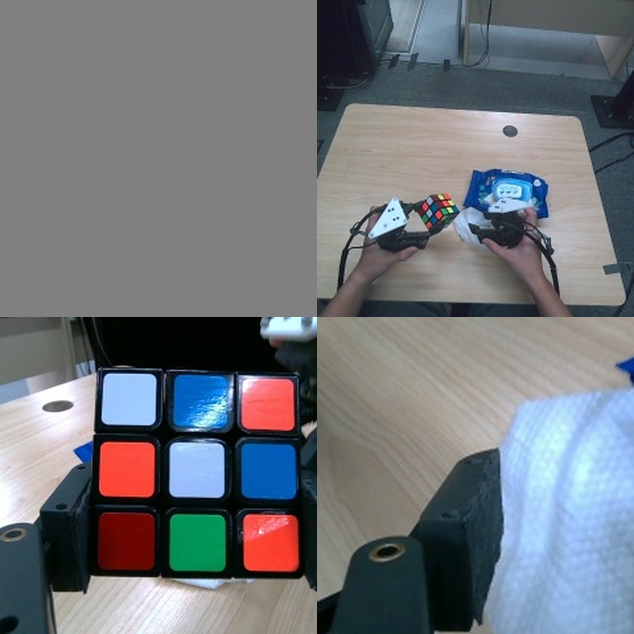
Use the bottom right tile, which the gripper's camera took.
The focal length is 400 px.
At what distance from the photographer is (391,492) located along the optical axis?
17.5 centimetres

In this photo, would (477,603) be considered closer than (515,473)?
Yes

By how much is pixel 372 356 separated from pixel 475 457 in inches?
5.68

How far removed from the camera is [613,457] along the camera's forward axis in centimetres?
12.6

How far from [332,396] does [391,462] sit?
0.190ft

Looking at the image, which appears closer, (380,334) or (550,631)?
(550,631)

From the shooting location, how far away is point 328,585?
164 mm

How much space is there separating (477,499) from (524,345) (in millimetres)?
132

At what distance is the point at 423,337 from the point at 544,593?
5.91 inches

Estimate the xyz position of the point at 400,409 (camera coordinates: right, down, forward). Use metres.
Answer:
(-0.034, -0.031, 0.196)

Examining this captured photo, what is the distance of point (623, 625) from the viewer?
0.373ft

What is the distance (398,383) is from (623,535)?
13.4 cm

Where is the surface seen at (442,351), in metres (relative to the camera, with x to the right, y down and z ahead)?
(-0.016, -0.063, 0.206)

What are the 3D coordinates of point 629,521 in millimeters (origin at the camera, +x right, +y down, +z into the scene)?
(50, 15, 124)

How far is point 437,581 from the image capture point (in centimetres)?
7.5

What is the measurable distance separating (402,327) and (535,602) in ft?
0.549

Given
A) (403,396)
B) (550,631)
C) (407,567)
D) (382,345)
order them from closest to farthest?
(407,567), (550,631), (403,396), (382,345)

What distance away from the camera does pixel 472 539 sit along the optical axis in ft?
0.245

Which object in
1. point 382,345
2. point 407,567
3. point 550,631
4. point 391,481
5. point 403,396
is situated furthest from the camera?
point 382,345

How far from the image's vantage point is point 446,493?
0.082 m

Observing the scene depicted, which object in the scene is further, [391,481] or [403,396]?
[403,396]

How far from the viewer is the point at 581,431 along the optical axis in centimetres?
13.3

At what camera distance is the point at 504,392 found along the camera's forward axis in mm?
180
